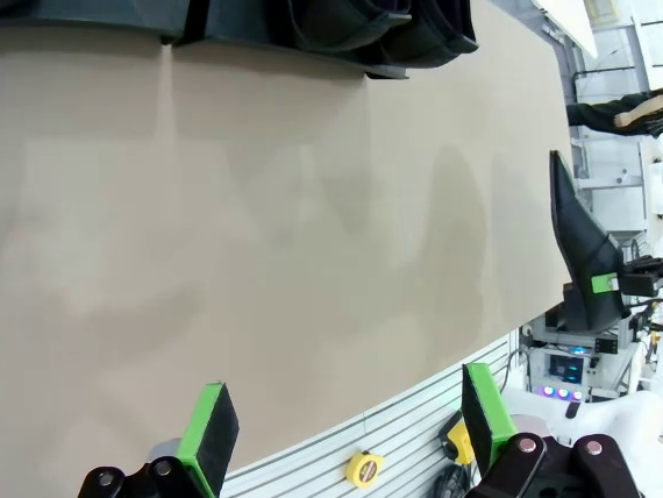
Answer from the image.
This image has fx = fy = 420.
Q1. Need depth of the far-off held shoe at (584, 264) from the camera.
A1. About 0.508 m from the camera.

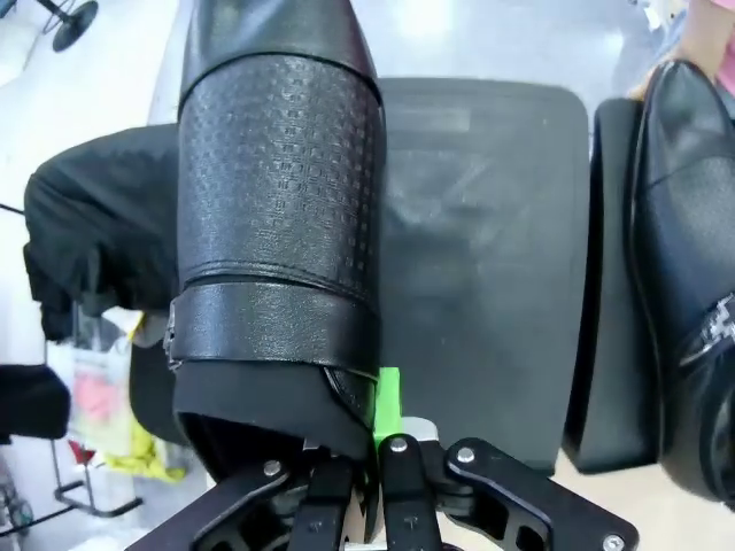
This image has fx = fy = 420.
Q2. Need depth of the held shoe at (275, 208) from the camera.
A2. About 0.103 m from the camera.

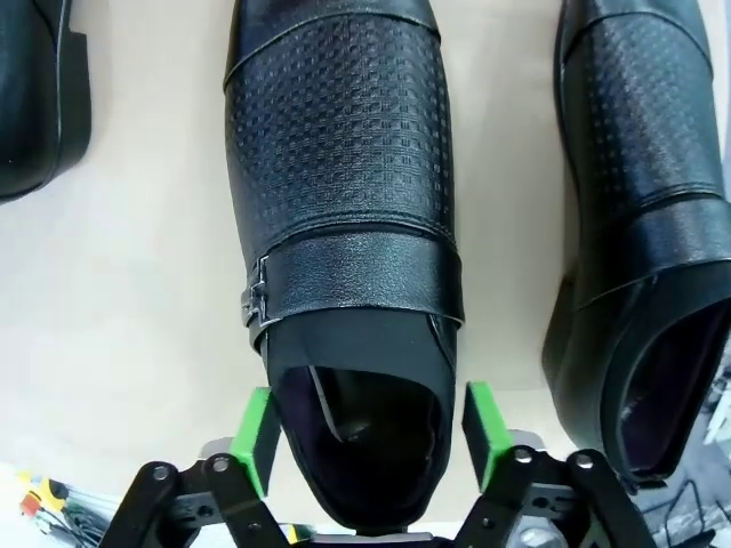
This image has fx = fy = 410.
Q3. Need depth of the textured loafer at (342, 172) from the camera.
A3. About 0.121 m from the camera.

